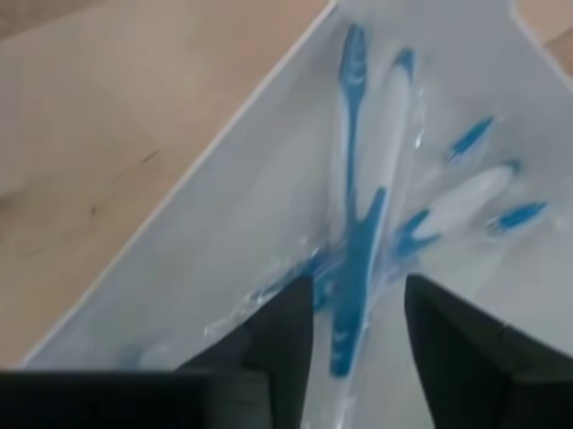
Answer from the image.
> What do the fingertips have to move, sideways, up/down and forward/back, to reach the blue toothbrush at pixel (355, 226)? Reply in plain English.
Travel 1 mm left, 2 mm up and 41 mm forward.
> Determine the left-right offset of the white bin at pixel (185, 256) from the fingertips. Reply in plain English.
Around 65 mm left.
